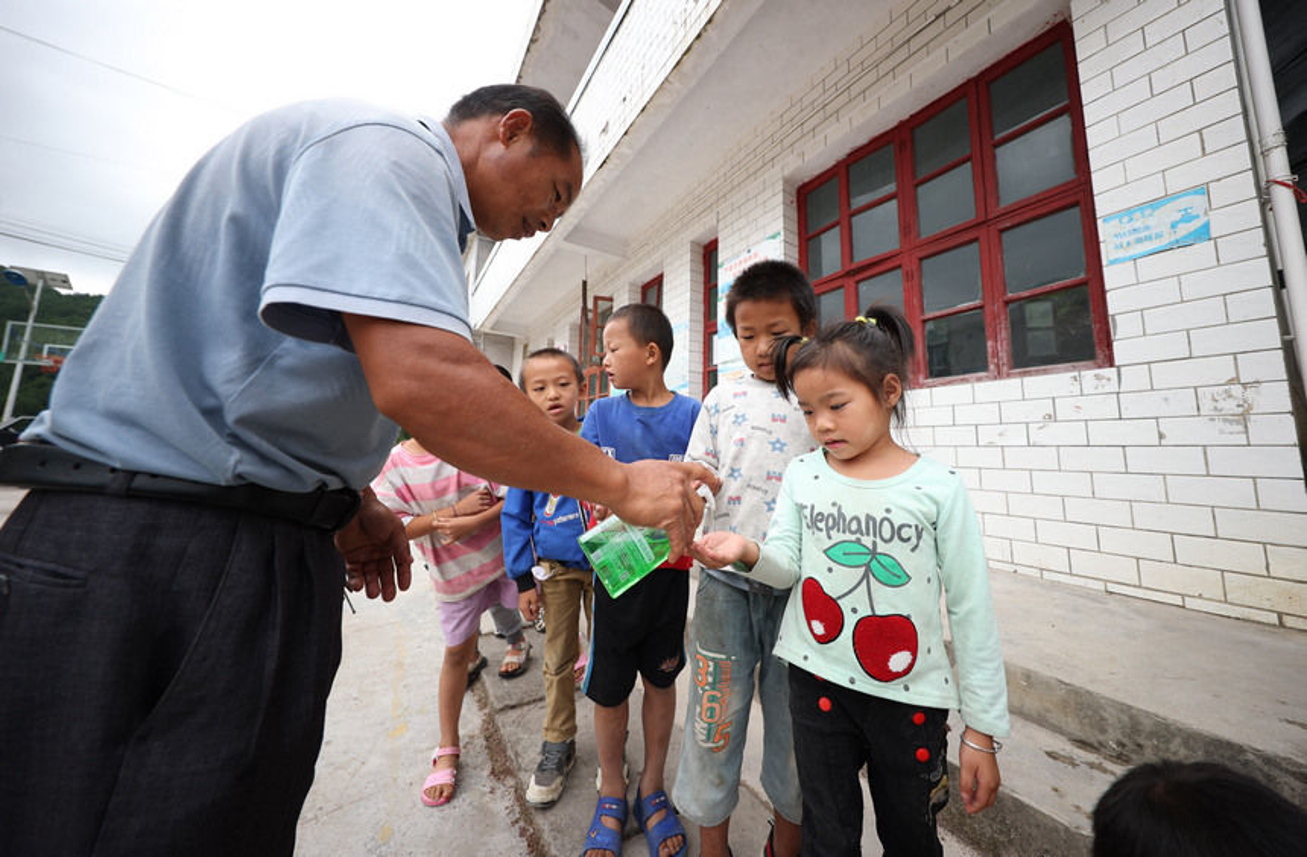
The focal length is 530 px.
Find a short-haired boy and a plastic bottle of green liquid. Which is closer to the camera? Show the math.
Short-haired boy: at (555, 572), depth ≈ 129.2 cm
Plastic bottle of green liquid: at (623, 552), depth ≈ 86.2 cm
Depths: 86.2 < 129.2
Closer to the camera: plastic bottle of green liquid
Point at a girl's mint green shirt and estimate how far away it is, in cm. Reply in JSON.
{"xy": [888, 587], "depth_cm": 81.2}
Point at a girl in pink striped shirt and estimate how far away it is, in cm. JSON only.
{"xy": [455, 579], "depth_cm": 143.1}
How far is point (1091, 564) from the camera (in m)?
1.567
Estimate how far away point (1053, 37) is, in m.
1.775
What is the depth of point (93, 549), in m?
0.590
